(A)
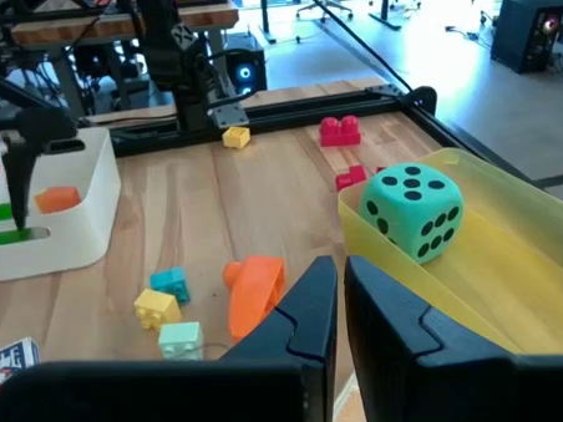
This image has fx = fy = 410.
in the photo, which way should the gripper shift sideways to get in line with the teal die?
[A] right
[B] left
A
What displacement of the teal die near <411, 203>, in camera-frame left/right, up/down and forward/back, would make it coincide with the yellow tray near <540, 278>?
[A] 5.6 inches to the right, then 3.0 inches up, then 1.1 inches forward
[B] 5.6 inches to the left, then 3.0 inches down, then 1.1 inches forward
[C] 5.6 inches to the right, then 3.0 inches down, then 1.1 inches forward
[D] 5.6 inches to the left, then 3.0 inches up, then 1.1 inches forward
C
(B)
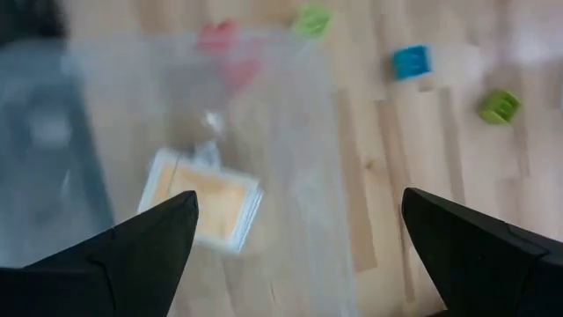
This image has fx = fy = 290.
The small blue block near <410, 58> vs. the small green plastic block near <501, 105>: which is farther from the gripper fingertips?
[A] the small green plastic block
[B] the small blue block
A
